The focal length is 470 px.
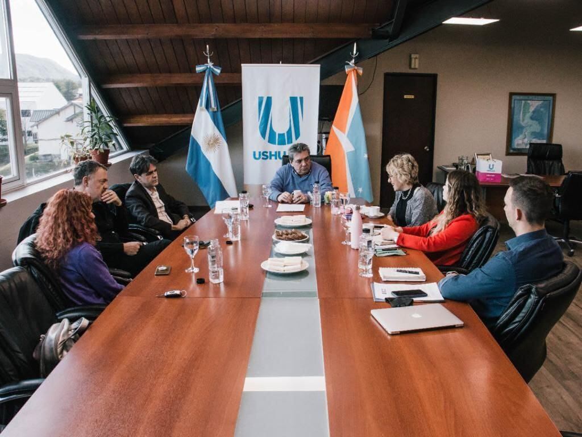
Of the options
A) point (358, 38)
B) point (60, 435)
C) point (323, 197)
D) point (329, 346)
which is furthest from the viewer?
point (358, 38)

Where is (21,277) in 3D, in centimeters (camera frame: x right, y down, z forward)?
(-102, 22, 176)

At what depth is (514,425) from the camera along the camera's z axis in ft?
3.45

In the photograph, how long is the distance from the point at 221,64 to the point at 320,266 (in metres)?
3.71

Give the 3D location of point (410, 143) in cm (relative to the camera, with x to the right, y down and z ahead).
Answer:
(179, -113, 696)

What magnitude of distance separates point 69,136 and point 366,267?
376 cm

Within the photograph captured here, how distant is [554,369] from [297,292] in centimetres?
171

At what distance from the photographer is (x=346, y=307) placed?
1.70 m

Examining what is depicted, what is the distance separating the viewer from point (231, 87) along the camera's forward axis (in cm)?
554

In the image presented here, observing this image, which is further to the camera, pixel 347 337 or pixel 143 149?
pixel 143 149

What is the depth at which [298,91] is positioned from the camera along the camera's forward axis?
4.98 metres

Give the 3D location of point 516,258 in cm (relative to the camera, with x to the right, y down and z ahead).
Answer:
(81, 14, 167)

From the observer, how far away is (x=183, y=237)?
9.14ft

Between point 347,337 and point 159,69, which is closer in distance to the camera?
point 347,337

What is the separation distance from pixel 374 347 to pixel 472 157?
6.24 metres

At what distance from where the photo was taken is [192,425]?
1059 mm

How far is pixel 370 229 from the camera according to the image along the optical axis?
271cm

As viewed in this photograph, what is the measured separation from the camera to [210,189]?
533cm

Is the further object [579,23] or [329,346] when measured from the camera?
[579,23]

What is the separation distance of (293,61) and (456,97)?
2864 millimetres

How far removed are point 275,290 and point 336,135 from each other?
379 cm

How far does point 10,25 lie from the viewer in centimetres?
365

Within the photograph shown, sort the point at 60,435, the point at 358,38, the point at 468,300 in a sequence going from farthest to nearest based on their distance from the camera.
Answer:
the point at 358,38, the point at 468,300, the point at 60,435
